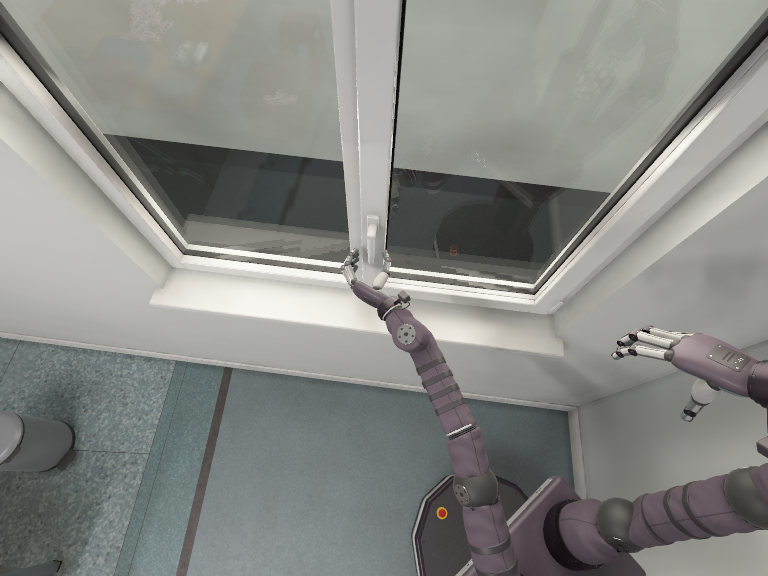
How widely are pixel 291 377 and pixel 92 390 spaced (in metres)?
1.101

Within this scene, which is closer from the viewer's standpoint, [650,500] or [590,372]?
[650,500]

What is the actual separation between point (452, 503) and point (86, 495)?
5.944ft

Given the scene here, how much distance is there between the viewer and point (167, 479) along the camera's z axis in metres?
1.971

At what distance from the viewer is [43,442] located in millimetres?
1835

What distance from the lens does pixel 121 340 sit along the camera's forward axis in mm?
2039

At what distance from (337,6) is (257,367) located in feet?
6.346

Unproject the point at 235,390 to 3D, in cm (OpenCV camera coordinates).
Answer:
(-84.2, 58.1, 218.0)

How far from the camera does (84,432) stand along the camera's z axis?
2.056 m

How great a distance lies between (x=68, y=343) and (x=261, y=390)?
1136 millimetres

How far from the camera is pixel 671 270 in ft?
2.818

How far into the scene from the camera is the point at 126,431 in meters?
2.065

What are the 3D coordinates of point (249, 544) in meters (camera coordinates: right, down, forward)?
(-0.650, 1.240, 1.859)

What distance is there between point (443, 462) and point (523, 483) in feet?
1.402

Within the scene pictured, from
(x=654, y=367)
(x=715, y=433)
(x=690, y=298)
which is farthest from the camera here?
(x=654, y=367)

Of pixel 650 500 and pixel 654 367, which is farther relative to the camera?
pixel 654 367

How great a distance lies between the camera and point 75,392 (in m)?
2.146

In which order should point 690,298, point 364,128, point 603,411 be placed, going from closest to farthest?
point 364,128 → point 690,298 → point 603,411

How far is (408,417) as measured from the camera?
2.147m

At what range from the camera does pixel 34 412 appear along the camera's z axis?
82.36 inches

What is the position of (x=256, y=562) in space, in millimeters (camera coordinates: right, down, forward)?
(-606, 1305, 1829)

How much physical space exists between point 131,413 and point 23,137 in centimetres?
178.0

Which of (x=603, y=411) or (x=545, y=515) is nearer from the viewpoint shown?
(x=545, y=515)
